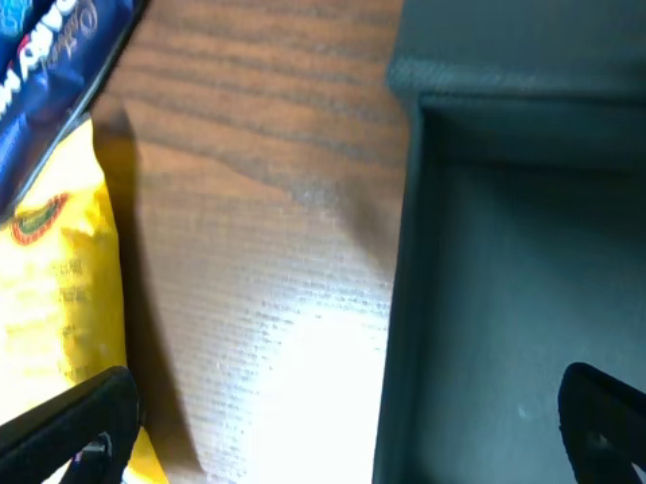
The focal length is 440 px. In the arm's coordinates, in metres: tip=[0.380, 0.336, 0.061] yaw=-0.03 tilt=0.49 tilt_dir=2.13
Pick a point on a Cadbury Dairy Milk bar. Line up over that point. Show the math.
Cadbury Dairy Milk bar: at (72, 45)
Spot straight below the gripper: (395, 328)
Offset right in the image ≈ -0.125 m
Offset up in the image ≈ 0.109 m
Image right, in the arm's axes = (cos(yaw), sin(yaw)) = (cos(-0.03), sin(-0.03)) = (1.000, -0.030)
Image up, in the arm's axes = (-sin(yaw), cos(yaw)) = (0.030, 1.000)
Move = offset right × image right + offset up × image up = -0.125 × (1.000, -0.030) + 0.109 × (0.030, 1.000) = (-0.122, 0.113) m
Goal = tip + move = (0.380, 0.336) + (-0.122, 0.113) = (0.258, 0.449) m
Distance to move = √((-0.122)² + 0.113²) = 0.166 m
Already lined up (within 0.02 m)? 0.166 ≥ 0.02, so no
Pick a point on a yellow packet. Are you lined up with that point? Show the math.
Yellow packet: at (20, 328)
Spot straight below the gripper: (395, 328)
Offset right in the image ≈ -0.137 m
Offset up in the image ≈ -0.001 m
Image right, in the arm's axes = (cos(yaw), sin(yaw)) = (cos(-0.03), sin(-0.03)) = (1.000, -0.030)
Image up, in the arm's axes = (-sin(yaw), cos(yaw)) = (0.030, 1.000)
Move = offset right × image right + offset up × image up = -0.137 × (1.000, -0.030) + (-0.001) × (0.030, 1.000) = (-0.137, 0.003) m
Goal = tip + move = (0.380, 0.336) + (-0.137, 0.003) = (0.243, 0.339) m
Distance to move = √((-0.137)² + 0.003²) = 0.137 m
Lined up (within 0.02 m)? 0.137 ≥ 0.02, so no
